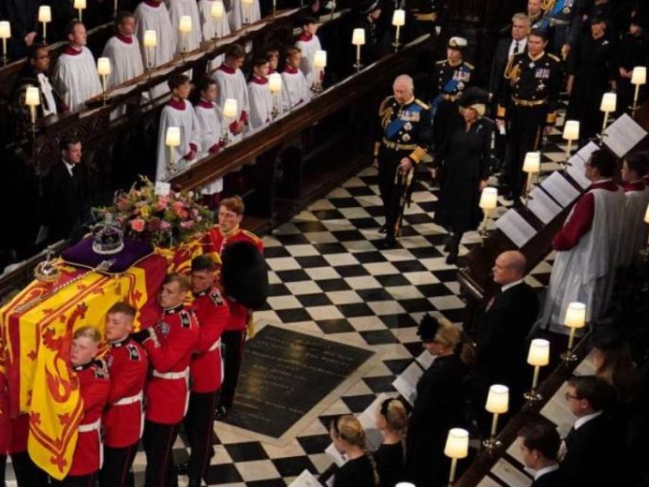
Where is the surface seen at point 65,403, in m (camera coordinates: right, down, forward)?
(-1.66, 1.02, 9.27)

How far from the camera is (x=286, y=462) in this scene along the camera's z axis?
11.5 m

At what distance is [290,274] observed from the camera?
48.3 ft

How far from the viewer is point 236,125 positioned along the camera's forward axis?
15145 millimetres

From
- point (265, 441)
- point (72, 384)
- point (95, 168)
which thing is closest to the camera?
point (72, 384)

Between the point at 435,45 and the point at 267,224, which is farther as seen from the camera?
the point at 435,45

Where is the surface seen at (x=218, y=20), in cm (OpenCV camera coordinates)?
(-129, -273, 1765)

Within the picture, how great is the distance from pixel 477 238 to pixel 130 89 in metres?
4.17

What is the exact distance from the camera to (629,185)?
40.3 feet

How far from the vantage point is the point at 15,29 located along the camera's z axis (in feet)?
55.3

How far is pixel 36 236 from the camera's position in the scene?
536 inches

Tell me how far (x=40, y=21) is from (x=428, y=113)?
470cm

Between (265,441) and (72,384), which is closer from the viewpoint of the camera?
(72,384)

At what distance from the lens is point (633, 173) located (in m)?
12.2

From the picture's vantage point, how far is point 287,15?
17939 millimetres

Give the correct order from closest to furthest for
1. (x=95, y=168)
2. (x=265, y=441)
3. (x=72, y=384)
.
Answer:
(x=72, y=384) → (x=265, y=441) → (x=95, y=168)

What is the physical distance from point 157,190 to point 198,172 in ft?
11.5

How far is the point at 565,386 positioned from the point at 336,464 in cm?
182

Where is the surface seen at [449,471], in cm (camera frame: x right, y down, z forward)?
(89, 163, 1025)

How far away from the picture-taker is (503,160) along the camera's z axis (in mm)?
17373

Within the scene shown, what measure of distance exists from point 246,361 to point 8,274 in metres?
2.29

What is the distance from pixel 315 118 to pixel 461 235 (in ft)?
7.08

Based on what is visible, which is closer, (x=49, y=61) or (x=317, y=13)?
(x=49, y=61)
